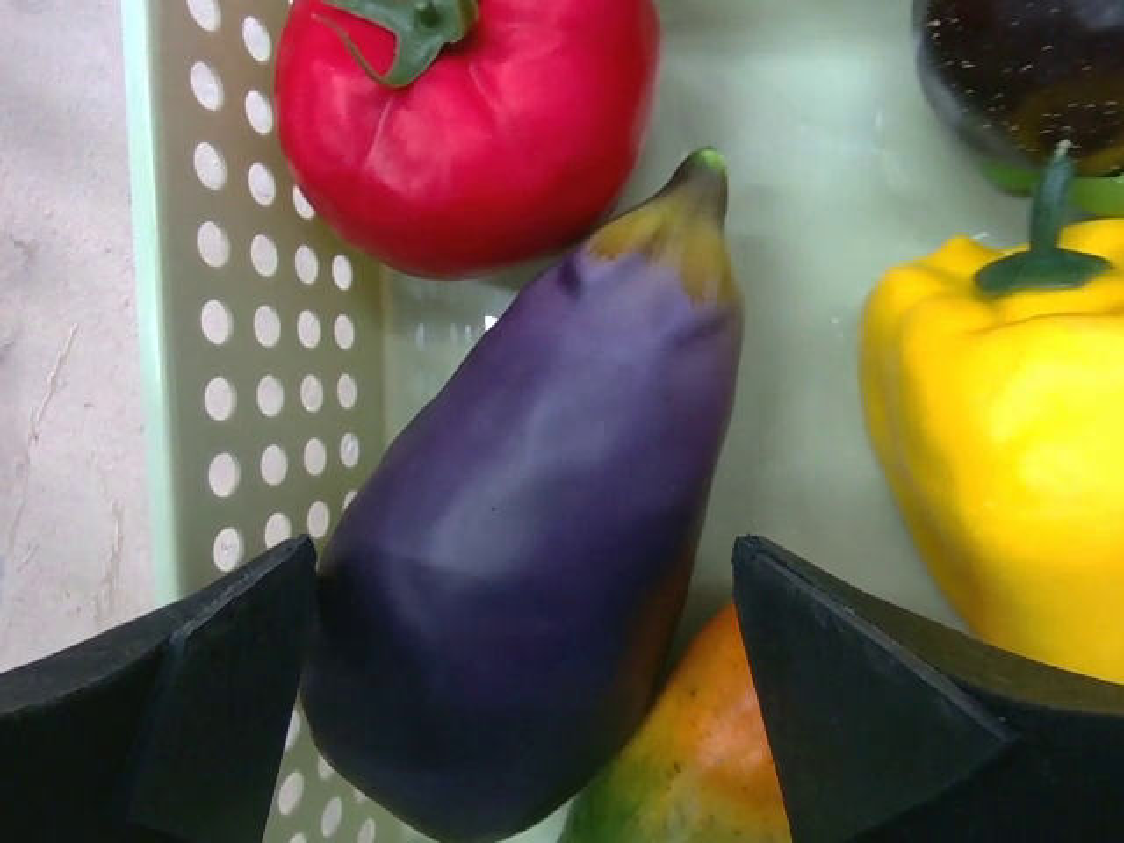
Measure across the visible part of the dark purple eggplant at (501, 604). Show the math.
Physical size: about 12.4 cm
Edge pixels: (370, 796), (732, 268)
Size in pixels = sqrt((732 - 370)^2 + (796 - 268)^2) = 640 px
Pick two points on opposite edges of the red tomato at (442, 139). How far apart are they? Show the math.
Physical size: about 6.9 cm
Edge pixels: (280, 139), (641, 139)
Size in pixels = 641 - 280 = 361 px
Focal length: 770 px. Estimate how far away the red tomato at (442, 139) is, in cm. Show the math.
Depth = focal length * physical size / size in pixels = 770 * 6.9 / 361 = 14.7 cm
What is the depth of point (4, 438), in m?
0.250
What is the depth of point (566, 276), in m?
0.142
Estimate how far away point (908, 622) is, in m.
0.099
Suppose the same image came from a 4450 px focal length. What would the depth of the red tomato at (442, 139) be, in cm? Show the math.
Depth = focal length * physical size / size in pixels = 4450 * 6.9 / 361 = 85.1 cm
